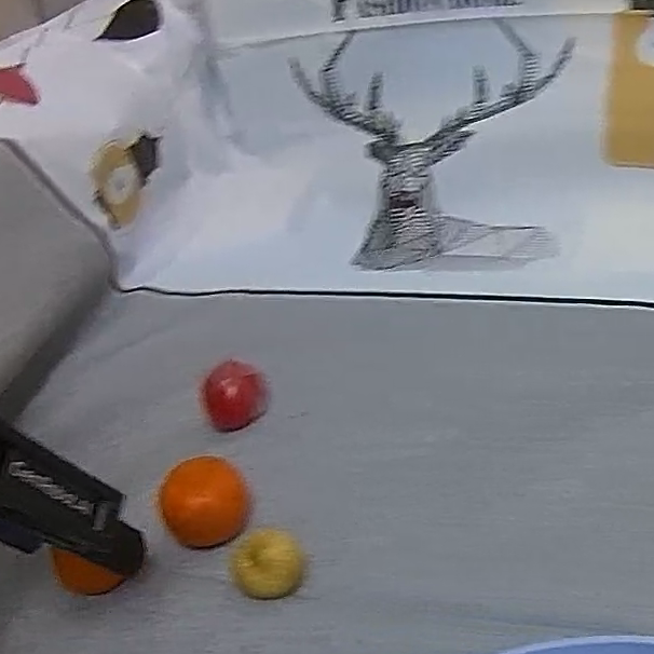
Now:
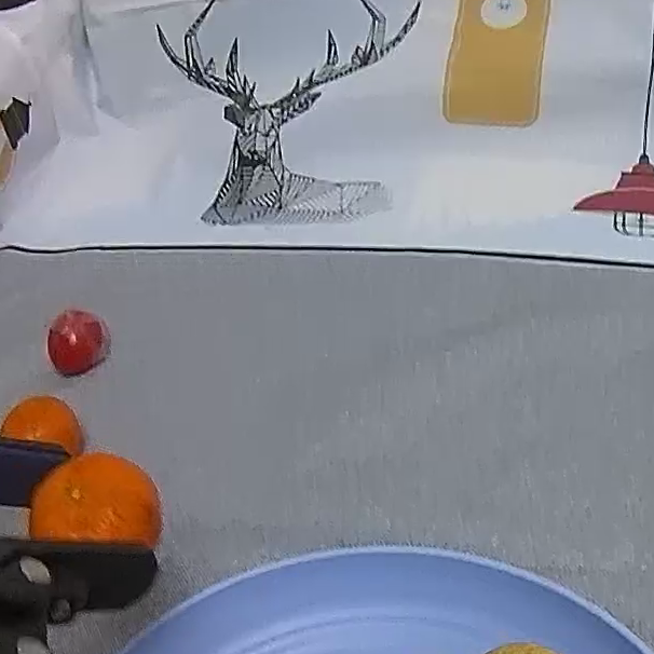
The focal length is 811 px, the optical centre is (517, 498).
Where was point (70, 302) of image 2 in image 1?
[224, 352]
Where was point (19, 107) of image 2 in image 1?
[148, 141]
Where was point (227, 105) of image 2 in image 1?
[371, 142]
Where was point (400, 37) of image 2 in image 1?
[553, 74]
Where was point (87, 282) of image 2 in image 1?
[232, 327]
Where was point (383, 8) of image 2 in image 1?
[533, 43]
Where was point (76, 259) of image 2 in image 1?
[219, 303]
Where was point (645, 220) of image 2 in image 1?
out of view
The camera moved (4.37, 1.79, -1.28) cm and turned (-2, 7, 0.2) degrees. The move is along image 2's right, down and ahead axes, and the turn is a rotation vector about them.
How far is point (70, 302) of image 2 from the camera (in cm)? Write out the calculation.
Same point in image 1: (224, 352)
Lens distortion: too large to triangulate
Depth: about 41.3 cm
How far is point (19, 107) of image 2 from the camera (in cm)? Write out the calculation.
Same point in image 1: (148, 141)
Lens distortion: too large to triangulate
Depth: about 44.5 cm
